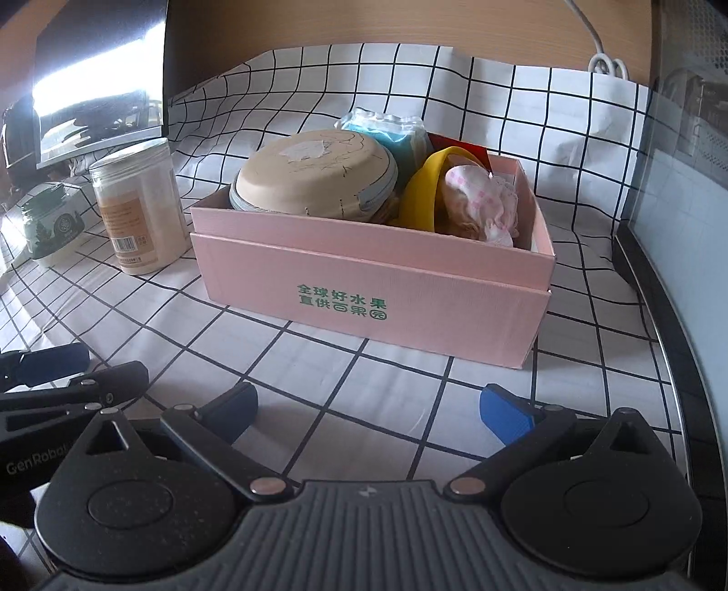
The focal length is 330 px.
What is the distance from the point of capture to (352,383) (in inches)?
6.50

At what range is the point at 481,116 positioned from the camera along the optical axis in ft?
1.029

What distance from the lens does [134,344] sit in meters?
0.179

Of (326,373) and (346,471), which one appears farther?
(326,373)

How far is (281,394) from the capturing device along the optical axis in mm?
158

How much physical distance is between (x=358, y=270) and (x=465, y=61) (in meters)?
0.306

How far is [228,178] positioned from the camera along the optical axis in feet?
1.261

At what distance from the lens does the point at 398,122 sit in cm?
20.9

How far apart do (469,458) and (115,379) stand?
0.169 metres

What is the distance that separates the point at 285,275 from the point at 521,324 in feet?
0.407

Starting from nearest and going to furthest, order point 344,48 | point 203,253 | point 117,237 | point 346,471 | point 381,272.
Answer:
point 346,471 < point 381,272 < point 203,253 < point 117,237 < point 344,48

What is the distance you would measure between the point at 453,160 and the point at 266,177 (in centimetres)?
11.4

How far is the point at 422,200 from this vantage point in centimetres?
18.6

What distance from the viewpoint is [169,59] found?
284 mm

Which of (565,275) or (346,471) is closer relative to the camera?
(346,471)

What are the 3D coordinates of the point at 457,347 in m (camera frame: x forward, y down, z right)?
(0.173, 0.022, 0.049)

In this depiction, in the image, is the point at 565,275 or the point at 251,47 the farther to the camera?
the point at 251,47

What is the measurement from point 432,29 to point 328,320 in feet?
1.146

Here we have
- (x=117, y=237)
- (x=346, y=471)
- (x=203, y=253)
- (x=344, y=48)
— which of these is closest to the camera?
(x=346, y=471)

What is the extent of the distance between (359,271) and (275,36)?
0.425m

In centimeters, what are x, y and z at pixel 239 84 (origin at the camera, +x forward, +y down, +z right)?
(40.8, -33.7, -19.2)

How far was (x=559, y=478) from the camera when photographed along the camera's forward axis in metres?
0.053

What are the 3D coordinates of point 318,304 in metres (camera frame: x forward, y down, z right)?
(0.183, 0.000, -0.025)
